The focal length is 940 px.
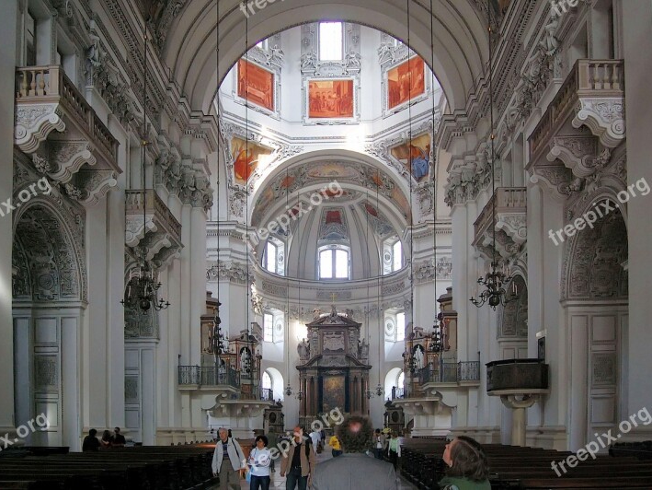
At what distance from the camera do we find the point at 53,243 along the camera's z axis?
51.4ft

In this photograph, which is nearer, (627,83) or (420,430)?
(627,83)

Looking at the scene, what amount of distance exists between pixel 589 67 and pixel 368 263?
37.6 m

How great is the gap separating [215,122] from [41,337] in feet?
42.2

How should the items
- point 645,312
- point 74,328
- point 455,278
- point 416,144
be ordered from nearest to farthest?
point 645,312 → point 74,328 → point 455,278 → point 416,144

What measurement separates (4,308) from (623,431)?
794cm

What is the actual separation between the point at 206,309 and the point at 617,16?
17447 mm

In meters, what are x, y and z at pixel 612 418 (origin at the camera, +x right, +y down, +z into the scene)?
(4.81, 2.91, 15.90)

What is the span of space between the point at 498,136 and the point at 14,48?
1309 centimetres

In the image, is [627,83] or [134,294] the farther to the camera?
[134,294]

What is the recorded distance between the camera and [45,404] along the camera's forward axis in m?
15.7

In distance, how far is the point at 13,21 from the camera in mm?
12614

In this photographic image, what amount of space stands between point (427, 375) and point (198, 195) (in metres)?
9.20

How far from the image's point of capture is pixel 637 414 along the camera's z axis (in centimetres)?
1148

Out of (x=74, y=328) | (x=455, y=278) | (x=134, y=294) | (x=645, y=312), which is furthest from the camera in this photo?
(x=455, y=278)

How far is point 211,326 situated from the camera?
2690 centimetres

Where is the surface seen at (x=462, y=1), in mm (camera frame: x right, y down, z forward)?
(3445, -6158, 23966)

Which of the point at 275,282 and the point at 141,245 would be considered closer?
the point at 141,245

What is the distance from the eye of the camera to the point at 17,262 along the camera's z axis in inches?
618

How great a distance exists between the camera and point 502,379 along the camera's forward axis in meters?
17.1

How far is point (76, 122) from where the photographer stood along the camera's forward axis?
13.7 m

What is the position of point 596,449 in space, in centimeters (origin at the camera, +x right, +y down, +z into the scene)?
(436, 330, 1528)

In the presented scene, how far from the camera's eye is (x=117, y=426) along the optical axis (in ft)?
57.1
